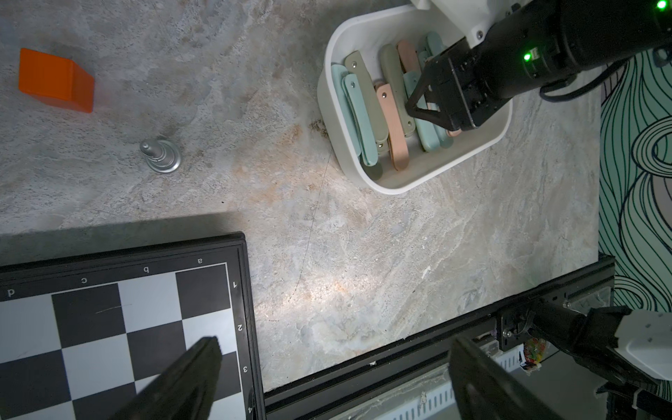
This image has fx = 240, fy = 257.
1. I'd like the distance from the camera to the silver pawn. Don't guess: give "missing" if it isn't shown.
From the look of it, the silver pawn is 19.5cm from the camera.
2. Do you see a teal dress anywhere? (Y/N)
N.
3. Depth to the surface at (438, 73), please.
The image puts the surface at (438, 73) at a depth of 22.0cm.
